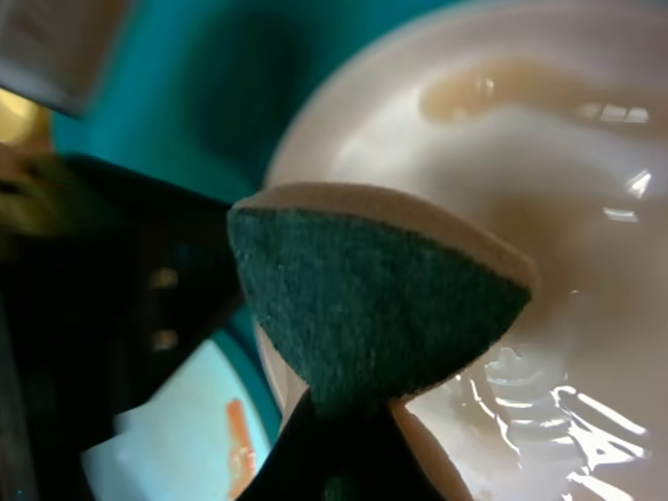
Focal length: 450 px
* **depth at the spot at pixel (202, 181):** 202 mm
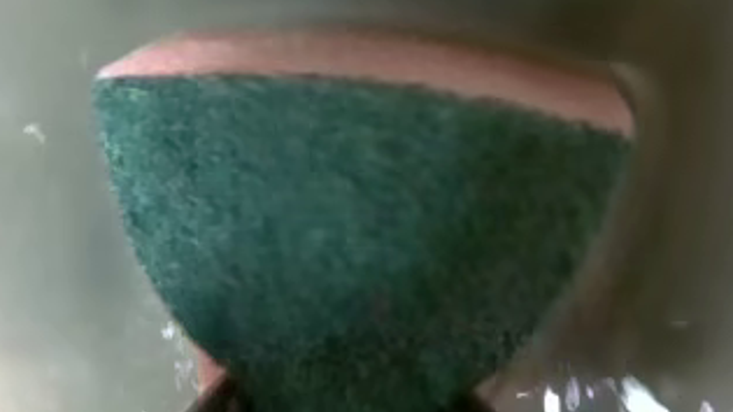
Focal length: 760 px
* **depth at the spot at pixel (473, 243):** 72 mm
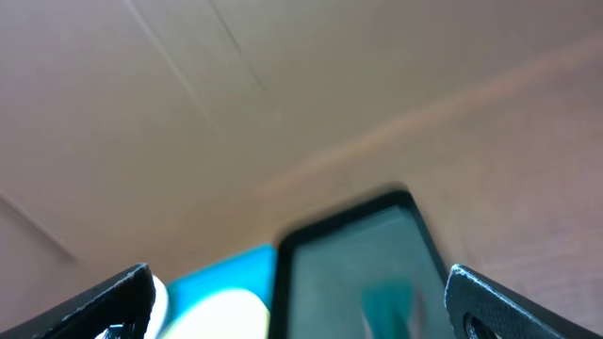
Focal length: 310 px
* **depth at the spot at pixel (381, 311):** 276 mm
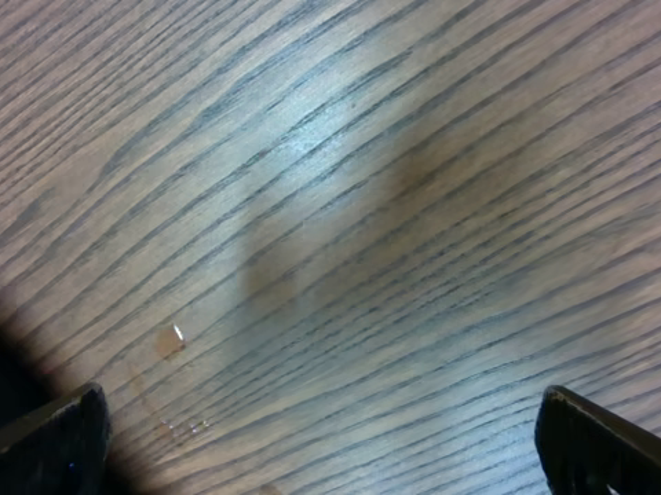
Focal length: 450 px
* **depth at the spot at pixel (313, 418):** 183 mm
